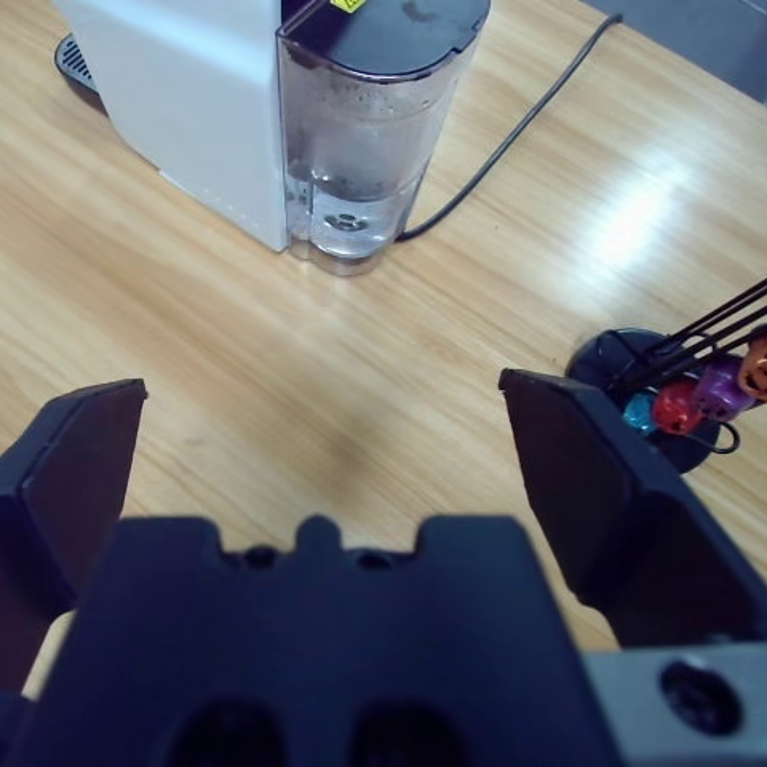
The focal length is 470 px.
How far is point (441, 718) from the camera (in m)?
0.04
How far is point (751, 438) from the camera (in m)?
0.35
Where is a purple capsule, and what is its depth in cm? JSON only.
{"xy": [721, 400], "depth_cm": 24.5}
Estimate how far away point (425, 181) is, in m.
0.40
